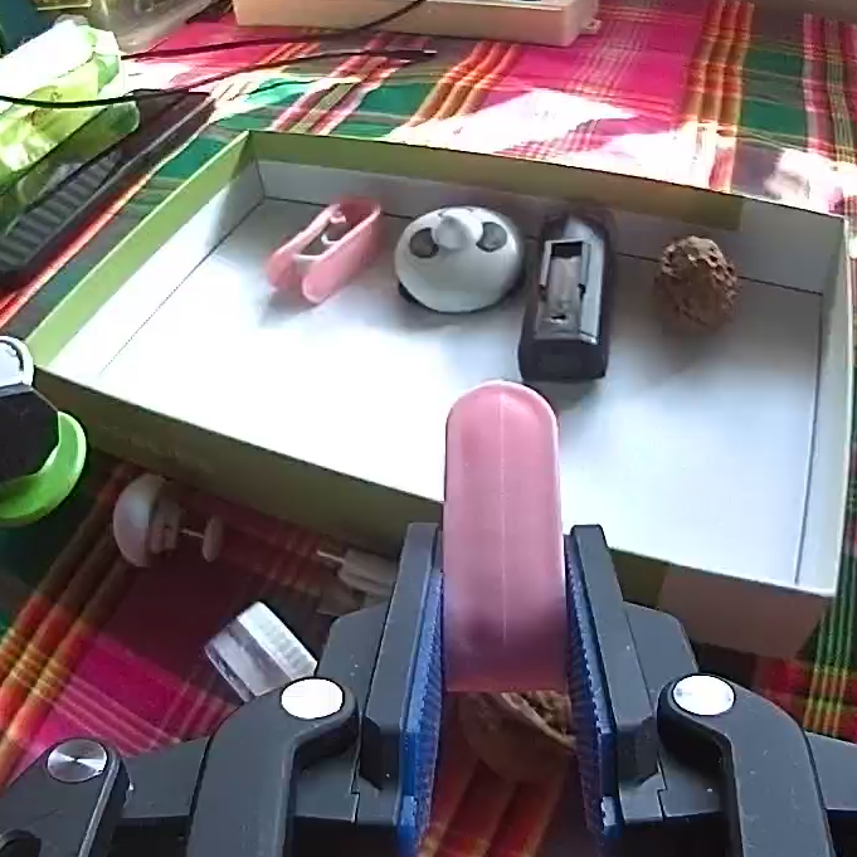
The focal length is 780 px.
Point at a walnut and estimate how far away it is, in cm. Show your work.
Position in the image: (692, 273)
Edges: (688, 324), (705, 238)
Size in the image = √((705 - 688)² + (324 - 238)²) = 88 px
Physical size ≈ 2.8 cm
Depth = focal length × physical size / size in the image = 780 × 2.8 / 88 = 24.8 cm
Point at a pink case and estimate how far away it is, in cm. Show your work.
Position in the image: (504, 517)
Edges: (500, 381), (506, 690)
Size in the image = √((506 - 500)² + (690 - 381)²) = 309 px
Physical size ≈ 4.7 cm
Depth = focal length × physical size / size in the image = 780 × 4.7 / 309 = 11.9 cm
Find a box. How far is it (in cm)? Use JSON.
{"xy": [706, 449], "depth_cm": 21.9}
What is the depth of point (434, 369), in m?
0.249
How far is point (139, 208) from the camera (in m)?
0.336
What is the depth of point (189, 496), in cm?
21.6
